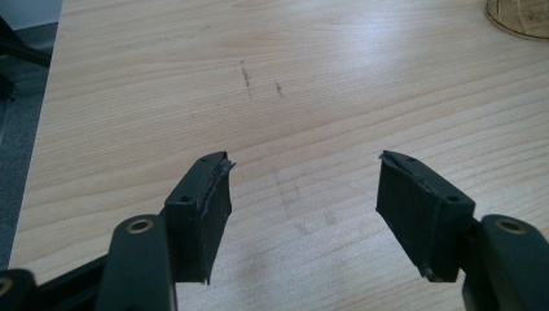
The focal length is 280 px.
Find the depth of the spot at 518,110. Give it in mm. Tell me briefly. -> Around 184mm.
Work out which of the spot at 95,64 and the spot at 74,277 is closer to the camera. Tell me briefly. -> Should be the spot at 74,277.
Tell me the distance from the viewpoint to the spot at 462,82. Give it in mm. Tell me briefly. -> About 200mm from the camera.
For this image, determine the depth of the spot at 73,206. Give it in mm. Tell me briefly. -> 163mm.
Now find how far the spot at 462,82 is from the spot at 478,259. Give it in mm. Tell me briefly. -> approx 177mm
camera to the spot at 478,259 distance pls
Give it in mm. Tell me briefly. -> Depth: 67mm.
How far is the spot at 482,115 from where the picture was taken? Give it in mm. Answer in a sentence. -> That's 183mm.
